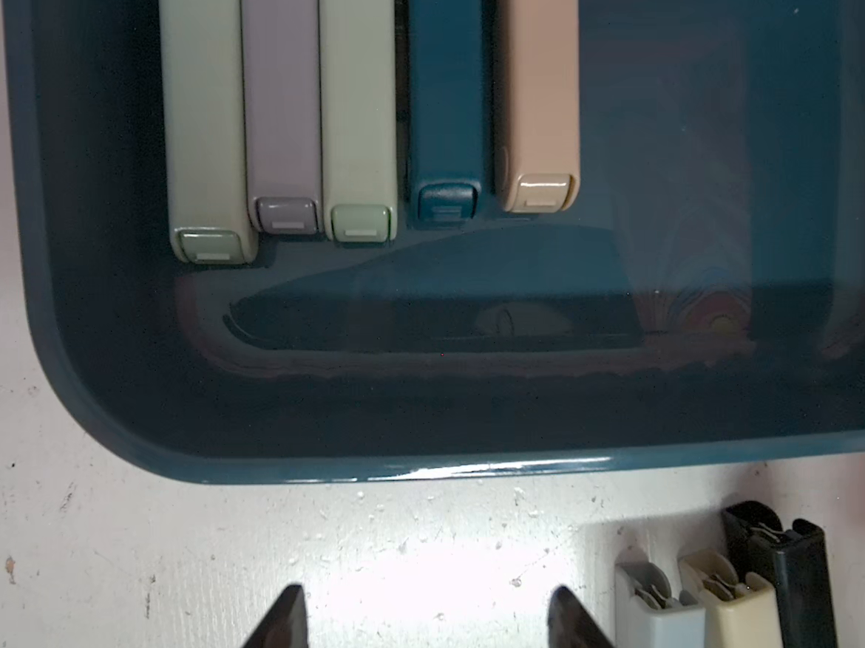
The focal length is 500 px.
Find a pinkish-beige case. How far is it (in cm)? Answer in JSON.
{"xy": [540, 52], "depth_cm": 18.8}
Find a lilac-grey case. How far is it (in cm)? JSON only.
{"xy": [282, 52], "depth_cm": 18.1}
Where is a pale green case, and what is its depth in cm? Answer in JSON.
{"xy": [206, 91], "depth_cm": 17.9}
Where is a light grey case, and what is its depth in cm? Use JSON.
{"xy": [659, 636], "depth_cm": 20.3}
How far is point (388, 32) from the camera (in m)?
0.18
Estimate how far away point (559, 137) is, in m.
0.19
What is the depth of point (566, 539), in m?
0.23
